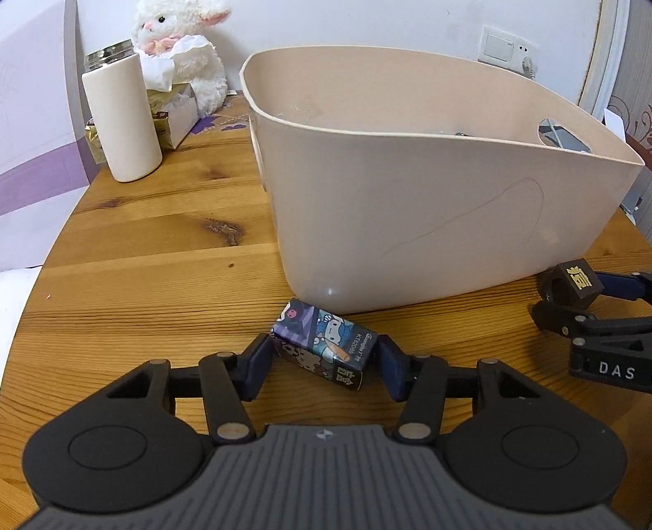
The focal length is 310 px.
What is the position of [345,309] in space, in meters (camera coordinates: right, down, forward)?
(0.010, 0.024, 0.165)

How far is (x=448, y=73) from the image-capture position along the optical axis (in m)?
0.247

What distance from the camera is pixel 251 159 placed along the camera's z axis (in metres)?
0.300

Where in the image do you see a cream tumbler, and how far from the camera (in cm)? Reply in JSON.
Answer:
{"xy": [121, 117], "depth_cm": 22.7}

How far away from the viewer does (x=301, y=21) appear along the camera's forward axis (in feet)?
1.333

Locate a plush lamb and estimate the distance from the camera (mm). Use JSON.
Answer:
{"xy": [184, 42], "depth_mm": 305}

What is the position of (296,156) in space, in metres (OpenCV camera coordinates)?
(-0.009, -0.034, 0.094)

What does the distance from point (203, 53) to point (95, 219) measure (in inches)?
10.62

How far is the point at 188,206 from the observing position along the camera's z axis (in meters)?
0.247

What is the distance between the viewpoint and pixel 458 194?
0.105 meters

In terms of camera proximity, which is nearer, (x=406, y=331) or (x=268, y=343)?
(x=268, y=343)

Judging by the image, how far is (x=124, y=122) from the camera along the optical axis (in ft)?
0.762

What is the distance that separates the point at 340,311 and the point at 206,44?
403 mm

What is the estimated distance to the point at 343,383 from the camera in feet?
0.476

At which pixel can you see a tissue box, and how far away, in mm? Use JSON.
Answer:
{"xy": [175, 109], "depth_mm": 308}

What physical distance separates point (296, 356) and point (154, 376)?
7.8 cm

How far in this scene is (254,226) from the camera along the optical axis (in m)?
0.229

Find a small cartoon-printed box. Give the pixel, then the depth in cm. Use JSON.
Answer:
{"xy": [324, 345], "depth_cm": 13.5}

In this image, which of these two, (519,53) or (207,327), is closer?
(207,327)

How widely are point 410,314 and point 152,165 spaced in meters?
0.295

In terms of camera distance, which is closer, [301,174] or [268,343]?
[301,174]

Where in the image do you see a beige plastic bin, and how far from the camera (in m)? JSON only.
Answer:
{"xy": [428, 204], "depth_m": 0.107}
